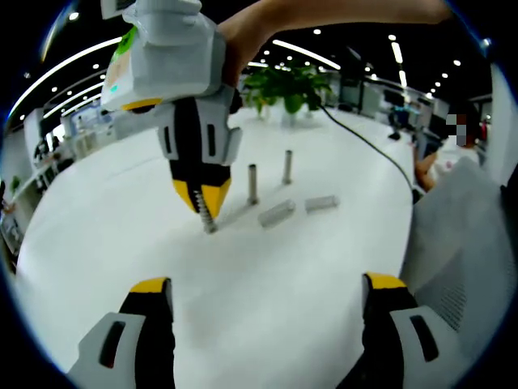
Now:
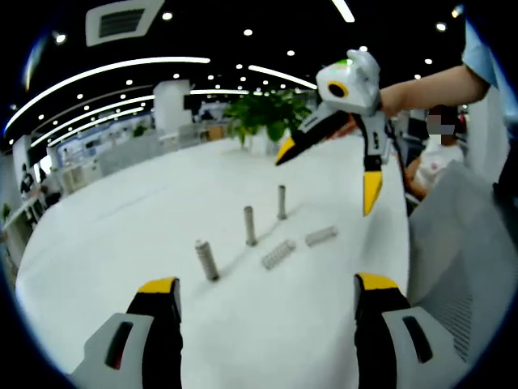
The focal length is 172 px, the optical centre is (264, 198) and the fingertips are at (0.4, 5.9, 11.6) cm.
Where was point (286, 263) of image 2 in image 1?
[283, 224]
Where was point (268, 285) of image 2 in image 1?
[264, 244]
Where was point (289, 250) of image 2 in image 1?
[287, 212]
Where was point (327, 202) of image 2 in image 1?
[333, 173]
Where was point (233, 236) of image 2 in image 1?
[236, 193]
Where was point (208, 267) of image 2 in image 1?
[207, 218]
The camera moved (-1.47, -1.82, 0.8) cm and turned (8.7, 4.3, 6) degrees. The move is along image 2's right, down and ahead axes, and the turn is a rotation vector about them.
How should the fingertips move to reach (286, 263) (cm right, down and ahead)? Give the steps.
Match in image 1: (283, 224)
Lens distortion: too large to triangulate
Estimated depth ≈ 20.2 cm
Right of the camera ≈ 2.7 cm
Down from the camera ≈ 8.1 cm
From the fingertips = (right, down, depth) - fingertips = (2.7, 8.1, 20.2) - (0.4, 5.9, 11.6) = (2.3, 2.2, 8.6) cm
Would the fingertips close on that exact spot? no
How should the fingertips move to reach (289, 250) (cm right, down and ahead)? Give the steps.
Match in image 1: (287, 212)
Lens distortion: too large to triangulate
Estimated depth ≈ 22.1 cm
Right of the camera ≈ 3.4 cm
Down from the camera ≈ 7.0 cm
From the fingertips = (right, down, depth) - fingertips = (3.4, 7.0, 22.1) - (0.4, 5.9, 11.6) = (3.0, 1.1, 10.5) cm
Would the fingertips close on that exact spot? no
